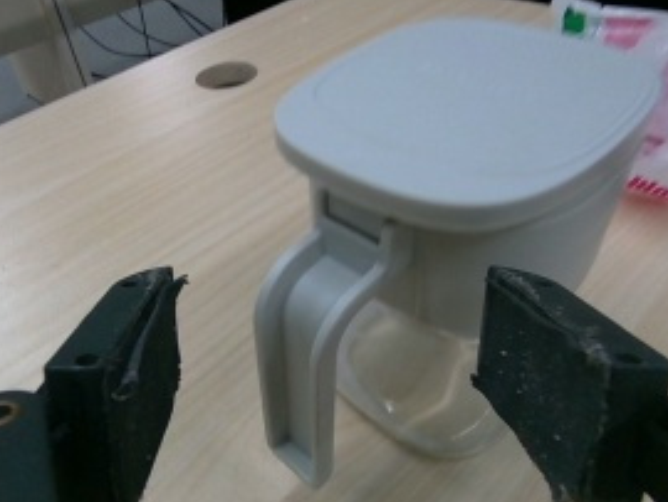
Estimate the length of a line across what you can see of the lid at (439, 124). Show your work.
Real size ≈ 8.0 cm
Edge pixels: (278, 124), (642, 124)
Size in the image = 642 − 278 = 364 px
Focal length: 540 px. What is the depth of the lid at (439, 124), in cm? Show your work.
Depth = focal length × real size / size in the image = 540 × 8.0 / 364 = 11.9 cm
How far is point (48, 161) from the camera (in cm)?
34.7
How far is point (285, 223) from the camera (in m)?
0.279
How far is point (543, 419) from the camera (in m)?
0.082
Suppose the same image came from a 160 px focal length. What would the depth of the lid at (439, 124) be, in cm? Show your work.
Depth = focal length × real size / size in the image = 160 × 8.0 / 364 = 3.5 cm
